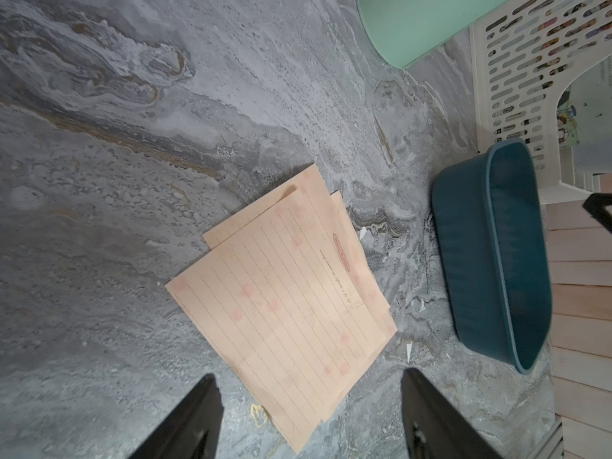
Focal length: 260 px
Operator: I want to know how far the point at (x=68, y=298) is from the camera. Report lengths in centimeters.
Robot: Somewhere near 12.3 centimeters.
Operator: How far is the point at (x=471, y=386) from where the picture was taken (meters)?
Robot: About 0.330 meters from the camera.
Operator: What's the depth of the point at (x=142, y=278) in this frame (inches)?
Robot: 5.5 inches from the camera.
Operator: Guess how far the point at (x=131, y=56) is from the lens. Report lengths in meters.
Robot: Estimated at 0.144 meters.
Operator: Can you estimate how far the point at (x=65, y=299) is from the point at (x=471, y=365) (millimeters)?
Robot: That's roughly 418 millimeters.
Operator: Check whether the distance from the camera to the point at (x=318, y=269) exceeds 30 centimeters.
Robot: no
